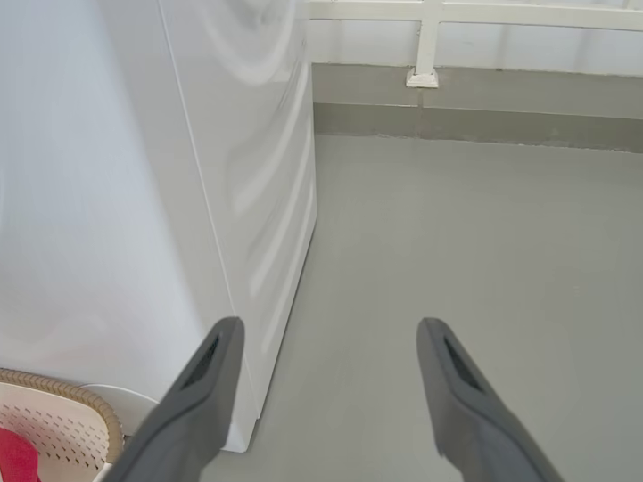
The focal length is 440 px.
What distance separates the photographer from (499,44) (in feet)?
3.376

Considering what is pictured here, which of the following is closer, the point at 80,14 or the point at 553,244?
the point at 80,14

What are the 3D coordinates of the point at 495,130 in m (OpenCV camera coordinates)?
(0.369, -0.234, 0.936)

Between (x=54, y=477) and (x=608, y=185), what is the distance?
0.951 metres

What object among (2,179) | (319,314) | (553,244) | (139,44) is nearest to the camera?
(139,44)

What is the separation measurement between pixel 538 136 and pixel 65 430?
3.189ft

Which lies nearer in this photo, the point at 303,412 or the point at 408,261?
the point at 303,412

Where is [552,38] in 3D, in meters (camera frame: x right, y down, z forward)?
(0.528, -0.463, 1.008)

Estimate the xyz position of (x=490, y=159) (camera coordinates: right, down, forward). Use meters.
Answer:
(0.338, -0.163, 0.879)

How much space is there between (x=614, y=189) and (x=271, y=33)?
28.26 inches

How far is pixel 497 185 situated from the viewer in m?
0.813

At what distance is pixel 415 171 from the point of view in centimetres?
84.6

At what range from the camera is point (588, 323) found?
568mm

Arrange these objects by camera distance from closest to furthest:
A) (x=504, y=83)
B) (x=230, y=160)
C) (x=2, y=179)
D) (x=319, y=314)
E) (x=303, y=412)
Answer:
(x=2, y=179), (x=230, y=160), (x=303, y=412), (x=319, y=314), (x=504, y=83)

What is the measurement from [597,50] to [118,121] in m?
1.165

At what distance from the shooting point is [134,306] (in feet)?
0.920

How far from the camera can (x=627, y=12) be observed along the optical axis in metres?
0.847

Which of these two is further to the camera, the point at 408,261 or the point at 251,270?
the point at 408,261

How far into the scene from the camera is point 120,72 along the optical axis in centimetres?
18.3

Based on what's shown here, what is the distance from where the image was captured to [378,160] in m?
0.874

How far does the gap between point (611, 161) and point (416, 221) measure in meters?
0.450

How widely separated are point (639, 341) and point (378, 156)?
540mm

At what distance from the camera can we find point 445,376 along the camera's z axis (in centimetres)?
8.4
